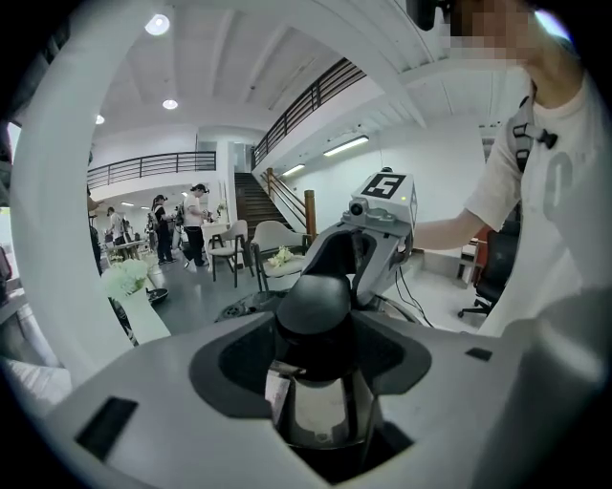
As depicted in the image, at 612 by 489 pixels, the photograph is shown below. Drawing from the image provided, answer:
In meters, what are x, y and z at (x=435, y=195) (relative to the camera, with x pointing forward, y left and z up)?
(2.013, -2.227, 0.850)

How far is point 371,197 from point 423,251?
3.139 meters

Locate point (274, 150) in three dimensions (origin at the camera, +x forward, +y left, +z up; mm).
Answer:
(3600, 973, 2614)

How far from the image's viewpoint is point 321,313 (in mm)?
96

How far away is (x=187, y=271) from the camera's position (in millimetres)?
2111

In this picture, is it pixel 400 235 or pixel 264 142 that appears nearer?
pixel 400 235

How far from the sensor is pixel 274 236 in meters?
1.293

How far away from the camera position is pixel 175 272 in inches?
81.12

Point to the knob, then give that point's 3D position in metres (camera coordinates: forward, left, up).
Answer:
(313, 300), at (0.108, -0.003, -0.045)

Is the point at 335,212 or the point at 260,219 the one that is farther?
the point at 335,212

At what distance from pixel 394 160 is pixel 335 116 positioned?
1.483 m

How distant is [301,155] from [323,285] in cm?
455.1

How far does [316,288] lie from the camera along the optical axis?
12.1 centimetres

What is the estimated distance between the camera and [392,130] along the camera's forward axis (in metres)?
2.287

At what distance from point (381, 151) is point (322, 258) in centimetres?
350.6

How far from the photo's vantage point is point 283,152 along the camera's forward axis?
3.303 metres

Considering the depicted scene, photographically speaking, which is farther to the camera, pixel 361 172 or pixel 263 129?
pixel 263 129

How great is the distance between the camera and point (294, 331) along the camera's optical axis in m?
0.088
